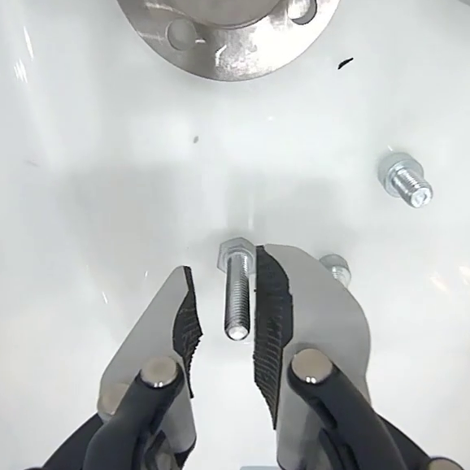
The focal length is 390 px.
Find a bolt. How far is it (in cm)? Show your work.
Pixel: (400, 173)
Opposite edges: (386, 191), (423, 170)
Size in the image = √((423 − 386)² + (191 − 170)²) = 43 px
Actual size ≈ 1.3 cm
Distance from the camera = focal length × actual size ÷ size in the image = 390 × 1.3 ÷ 43 = 11.8 cm
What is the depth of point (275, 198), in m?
0.130
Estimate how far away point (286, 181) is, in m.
0.126
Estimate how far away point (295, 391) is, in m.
0.082
